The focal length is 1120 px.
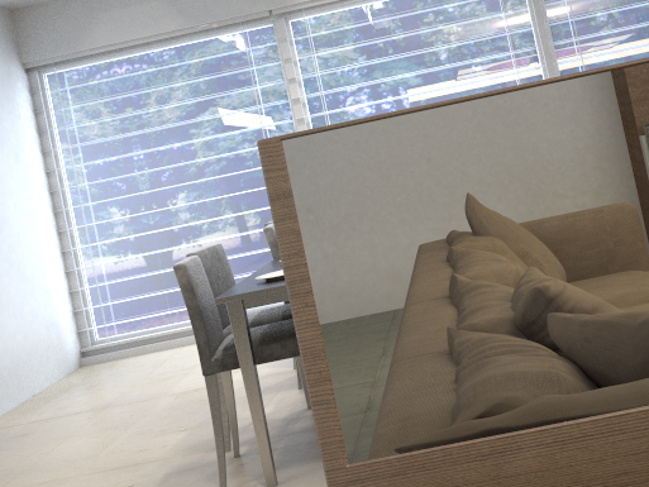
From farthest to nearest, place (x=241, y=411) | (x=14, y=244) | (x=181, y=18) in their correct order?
1. (x=181, y=18)
2. (x=14, y=244)
3. (x=241, y=411)

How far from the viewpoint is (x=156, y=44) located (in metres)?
7.67

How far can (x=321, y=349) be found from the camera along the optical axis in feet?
3.59

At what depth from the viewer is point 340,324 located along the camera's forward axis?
109cm

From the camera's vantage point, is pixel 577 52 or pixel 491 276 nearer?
pixel 491 276

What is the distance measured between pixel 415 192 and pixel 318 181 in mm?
95

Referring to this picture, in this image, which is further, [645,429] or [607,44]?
[607,44]

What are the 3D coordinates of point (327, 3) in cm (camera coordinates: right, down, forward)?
(1, -165, 755)

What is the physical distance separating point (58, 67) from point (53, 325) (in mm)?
1789

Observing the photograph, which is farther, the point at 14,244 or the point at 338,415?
the point at 14,244

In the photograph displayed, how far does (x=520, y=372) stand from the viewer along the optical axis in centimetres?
108

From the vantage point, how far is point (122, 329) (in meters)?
7.98

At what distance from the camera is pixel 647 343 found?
106 cm

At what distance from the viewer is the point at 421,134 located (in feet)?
3.50

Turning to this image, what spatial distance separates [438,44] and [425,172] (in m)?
6.67

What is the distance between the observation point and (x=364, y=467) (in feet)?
3.61

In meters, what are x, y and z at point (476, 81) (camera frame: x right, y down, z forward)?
(1.04, -1.11, 7.57)

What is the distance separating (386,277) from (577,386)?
0.21 metres

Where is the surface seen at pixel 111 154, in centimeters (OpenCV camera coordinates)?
(-149, -62, 788)

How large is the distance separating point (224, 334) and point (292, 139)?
10.9 ft

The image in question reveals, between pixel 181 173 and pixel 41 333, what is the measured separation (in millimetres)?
1429

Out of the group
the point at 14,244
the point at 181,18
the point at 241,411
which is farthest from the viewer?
the point at 181,18

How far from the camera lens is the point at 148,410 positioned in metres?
5.62
